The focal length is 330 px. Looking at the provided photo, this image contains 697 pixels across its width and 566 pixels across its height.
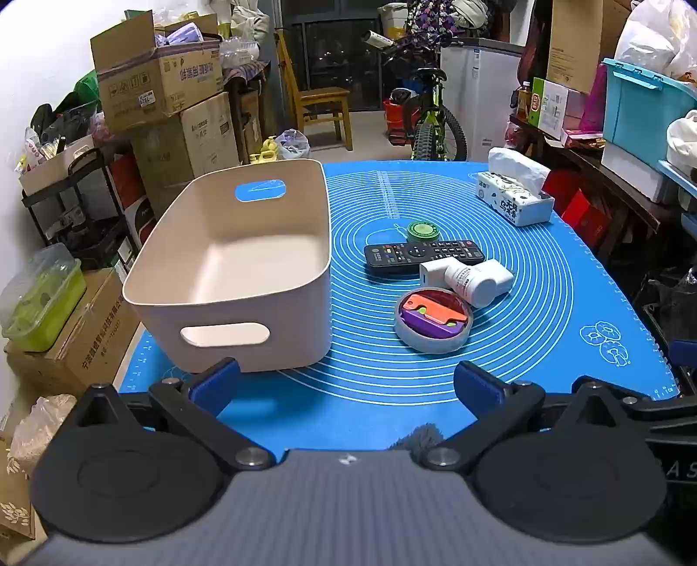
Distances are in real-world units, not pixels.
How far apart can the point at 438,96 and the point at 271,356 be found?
1.488 m

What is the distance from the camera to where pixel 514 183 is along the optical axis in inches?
20.39

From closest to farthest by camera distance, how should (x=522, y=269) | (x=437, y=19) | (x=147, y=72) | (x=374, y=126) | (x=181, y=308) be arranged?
1. (x=181, y=308)
2. (x=522, y=269)
3. (x=147, y=72)
4. (x=437, y=19)
5. (x=374, y=126)

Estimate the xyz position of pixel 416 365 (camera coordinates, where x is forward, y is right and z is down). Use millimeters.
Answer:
(319, 68, 82)

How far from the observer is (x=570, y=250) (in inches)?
17.87

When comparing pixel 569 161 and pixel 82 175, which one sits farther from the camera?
pixel 569 161

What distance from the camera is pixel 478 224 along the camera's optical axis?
0.520m

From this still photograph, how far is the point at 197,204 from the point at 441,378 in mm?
411

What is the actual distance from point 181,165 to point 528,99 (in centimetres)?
142.8

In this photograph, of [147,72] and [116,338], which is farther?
[116,338]

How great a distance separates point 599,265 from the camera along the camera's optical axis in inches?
16.51

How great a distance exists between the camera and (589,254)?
443mm

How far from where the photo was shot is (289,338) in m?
0.277

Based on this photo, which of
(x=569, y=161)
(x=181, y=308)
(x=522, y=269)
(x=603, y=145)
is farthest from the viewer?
(x=569, y=161)

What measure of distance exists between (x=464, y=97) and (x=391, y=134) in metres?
0.828

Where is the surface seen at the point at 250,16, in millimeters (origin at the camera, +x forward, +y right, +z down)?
(1372, -588, -1600)

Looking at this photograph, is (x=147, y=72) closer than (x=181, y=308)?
No

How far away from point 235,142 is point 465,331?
133.3 centimetres

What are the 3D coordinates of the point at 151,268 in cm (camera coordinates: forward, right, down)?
(31.1, -21.8, -1.8)

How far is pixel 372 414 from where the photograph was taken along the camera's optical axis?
281 millimetres

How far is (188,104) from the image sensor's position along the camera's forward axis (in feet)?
2.833

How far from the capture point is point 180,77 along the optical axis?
0.774m

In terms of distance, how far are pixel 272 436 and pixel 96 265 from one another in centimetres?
104.9
